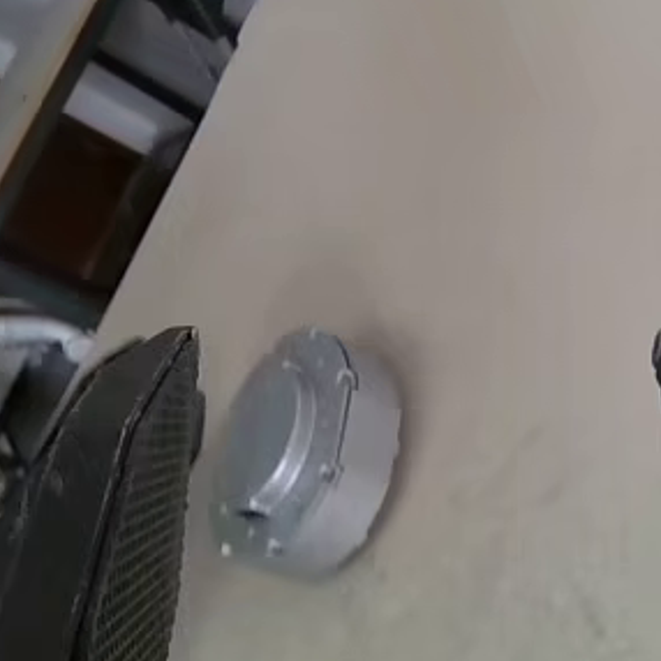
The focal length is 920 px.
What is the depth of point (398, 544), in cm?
29.3
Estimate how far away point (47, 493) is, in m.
0.075
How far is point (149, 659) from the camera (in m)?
0.078
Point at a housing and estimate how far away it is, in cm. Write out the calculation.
Position in the image: (303, 454)
Opposite edges: (273, 568), (342, 340)
Span in the image = sqrt((342 - 273)^2 + (568 - 340)^2) = 238 px
True span ≈ 8.2 cm
Distance from the camera = focal length * true span / span in the image = 920 * 8.2 / 238 = 31.7 cm
